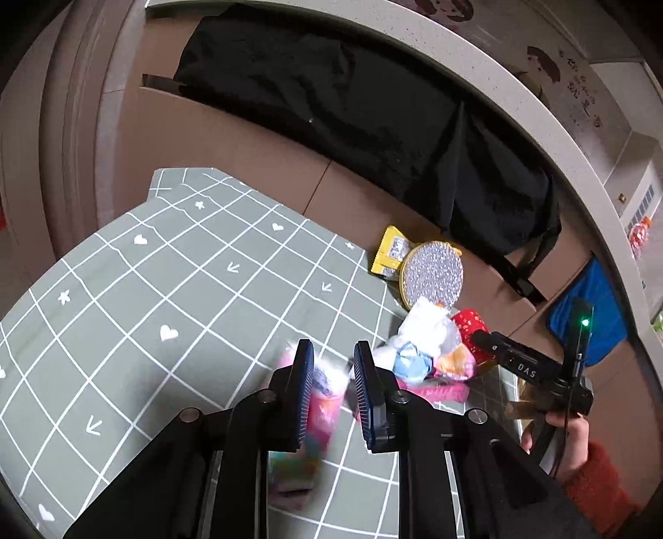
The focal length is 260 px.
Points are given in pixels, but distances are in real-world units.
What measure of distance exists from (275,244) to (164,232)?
13.0 centimetres

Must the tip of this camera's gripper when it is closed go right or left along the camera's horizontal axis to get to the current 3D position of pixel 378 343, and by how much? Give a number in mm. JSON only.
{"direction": "right", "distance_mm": 49}

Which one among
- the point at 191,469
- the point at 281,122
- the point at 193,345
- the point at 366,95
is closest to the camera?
the point at 191,469

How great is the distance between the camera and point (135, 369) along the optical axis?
0.130 m

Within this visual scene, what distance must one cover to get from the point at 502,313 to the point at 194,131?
2.011ft

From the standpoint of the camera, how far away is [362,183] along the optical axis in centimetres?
32.7

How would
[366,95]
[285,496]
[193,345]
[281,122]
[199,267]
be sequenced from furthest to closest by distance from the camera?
[281,122], [366,95], [199,267], [193,345], [285,496]

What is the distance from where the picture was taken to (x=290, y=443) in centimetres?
6.3

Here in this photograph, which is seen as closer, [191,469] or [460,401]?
[191,469]

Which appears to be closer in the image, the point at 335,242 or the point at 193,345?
the point at 193,345

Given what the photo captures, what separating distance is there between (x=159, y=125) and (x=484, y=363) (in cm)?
63.6

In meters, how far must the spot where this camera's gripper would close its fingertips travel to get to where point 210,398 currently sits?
0.097

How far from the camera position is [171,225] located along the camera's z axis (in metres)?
0.232

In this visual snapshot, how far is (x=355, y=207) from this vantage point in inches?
13.71

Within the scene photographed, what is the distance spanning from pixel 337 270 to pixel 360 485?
0.238 m

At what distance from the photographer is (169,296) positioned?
0.182 meters

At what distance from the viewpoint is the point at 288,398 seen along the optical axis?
79 millimetres

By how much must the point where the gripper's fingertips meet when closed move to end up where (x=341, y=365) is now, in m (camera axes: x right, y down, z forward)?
(0.008, 0.042, 0.088)

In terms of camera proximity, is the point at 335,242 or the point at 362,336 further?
the point at 335,242

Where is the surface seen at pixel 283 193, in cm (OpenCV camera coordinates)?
(-7.2, -12.9, 35.9)

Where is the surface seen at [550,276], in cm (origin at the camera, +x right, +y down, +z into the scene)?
(36.7, -0.6, 31.2)

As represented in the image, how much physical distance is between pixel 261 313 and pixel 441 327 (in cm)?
17.8

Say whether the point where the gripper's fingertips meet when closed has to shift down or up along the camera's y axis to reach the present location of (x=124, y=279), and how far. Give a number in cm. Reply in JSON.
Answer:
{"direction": "up", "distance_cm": 3.5}

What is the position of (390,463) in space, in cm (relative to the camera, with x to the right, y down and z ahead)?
(4.8, 15.1, 16.6)

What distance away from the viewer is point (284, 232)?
314 millimetres

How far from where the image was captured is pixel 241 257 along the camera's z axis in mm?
254

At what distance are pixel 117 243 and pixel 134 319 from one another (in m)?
0.091
